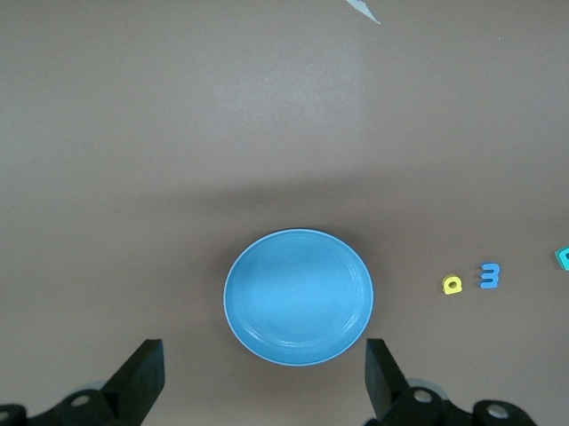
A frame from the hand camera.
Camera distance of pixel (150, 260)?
46.1 centimeters
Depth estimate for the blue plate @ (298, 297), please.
47.4 centimeters
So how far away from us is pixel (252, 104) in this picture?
41.9 centimeters
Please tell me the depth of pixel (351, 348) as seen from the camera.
49.8 centimeters
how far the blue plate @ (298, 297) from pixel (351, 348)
11.4 centimeters
